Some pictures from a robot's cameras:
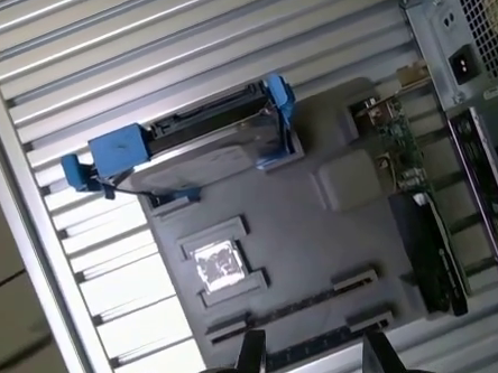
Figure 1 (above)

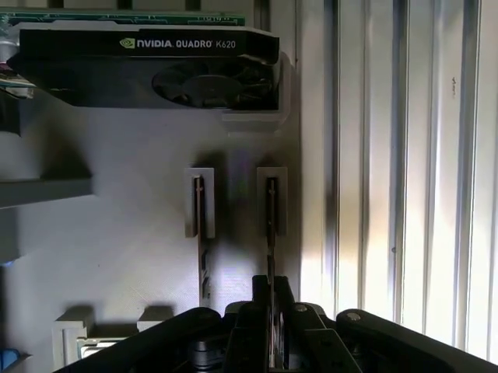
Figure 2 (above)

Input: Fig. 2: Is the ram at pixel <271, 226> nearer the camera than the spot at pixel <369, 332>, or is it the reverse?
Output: the spot at pixel <369, 332>
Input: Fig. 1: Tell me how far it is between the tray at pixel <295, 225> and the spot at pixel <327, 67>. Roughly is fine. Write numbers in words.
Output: one hundred thirty-five millimetres
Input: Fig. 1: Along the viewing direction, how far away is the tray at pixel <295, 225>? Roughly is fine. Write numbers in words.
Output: three hundred sixty-four millimetres
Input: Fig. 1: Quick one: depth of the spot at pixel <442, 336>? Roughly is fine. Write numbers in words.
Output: three hundred fifty-nine millimetres
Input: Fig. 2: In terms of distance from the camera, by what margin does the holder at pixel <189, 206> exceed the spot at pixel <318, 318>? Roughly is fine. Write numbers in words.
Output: forty-two millimetres
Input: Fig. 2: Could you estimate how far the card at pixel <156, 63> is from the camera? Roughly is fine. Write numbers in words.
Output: one hundred one millimetres
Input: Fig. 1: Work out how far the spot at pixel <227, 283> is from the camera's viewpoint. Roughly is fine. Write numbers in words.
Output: three hundred fifty-seven millimetres
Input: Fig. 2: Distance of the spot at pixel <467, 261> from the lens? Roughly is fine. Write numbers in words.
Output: one hundred eighty-three millimetres
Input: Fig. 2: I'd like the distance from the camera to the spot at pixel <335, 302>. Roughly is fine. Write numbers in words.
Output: one hundred eighty-four millimetres
